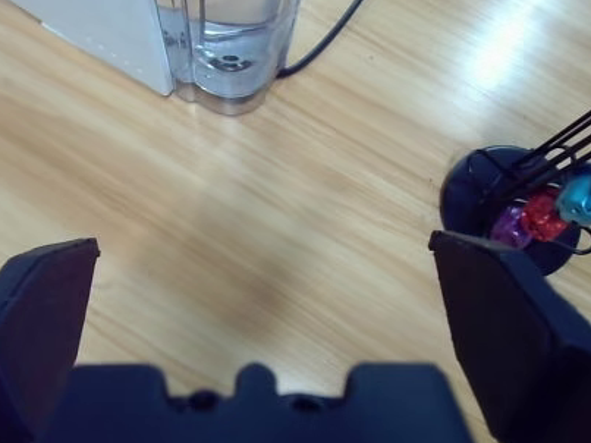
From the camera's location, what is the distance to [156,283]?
309 mm

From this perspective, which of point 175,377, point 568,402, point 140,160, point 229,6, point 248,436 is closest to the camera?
point 248,436

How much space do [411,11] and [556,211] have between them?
0.23m

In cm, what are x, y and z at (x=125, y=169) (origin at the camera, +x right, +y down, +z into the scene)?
(-13.2, -4.1, 33.2)

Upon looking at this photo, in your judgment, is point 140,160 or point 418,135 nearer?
point 140,160

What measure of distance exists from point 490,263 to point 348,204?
25.6cm

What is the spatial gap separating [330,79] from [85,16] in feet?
0.63

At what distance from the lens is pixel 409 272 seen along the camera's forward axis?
1.116 feet

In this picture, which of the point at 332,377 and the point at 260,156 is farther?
the point at 260,156

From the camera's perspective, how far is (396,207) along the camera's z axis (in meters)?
0.35

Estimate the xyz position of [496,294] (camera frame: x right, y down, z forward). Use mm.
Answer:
(41, 15, 92)

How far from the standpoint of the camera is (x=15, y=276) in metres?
0.08

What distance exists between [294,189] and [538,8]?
293mm

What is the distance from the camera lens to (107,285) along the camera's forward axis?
30.3 centimetres

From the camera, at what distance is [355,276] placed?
0.33 meters

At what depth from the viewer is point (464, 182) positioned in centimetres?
36.1

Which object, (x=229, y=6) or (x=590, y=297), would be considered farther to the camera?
(x=590, y=297)

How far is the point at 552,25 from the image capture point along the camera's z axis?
1.419 ft

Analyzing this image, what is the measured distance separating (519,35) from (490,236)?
0.675 feet

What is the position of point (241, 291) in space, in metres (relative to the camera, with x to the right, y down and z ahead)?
(-0.040, 0.051, 0.316)

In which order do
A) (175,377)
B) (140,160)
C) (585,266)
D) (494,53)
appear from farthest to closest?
(494,53) → (585,266) → (140,160) → (175,377)

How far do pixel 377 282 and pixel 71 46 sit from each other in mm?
313

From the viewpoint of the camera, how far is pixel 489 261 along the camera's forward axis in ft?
0.32
